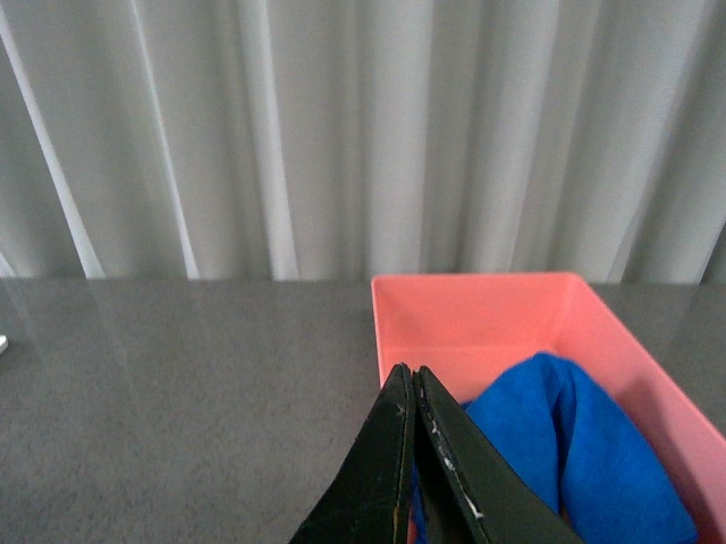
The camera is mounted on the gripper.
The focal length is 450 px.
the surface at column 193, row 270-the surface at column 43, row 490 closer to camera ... the surface at column 43, row 490
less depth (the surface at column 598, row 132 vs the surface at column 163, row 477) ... the surface at column 163, row 477
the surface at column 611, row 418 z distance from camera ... 364 millimetres
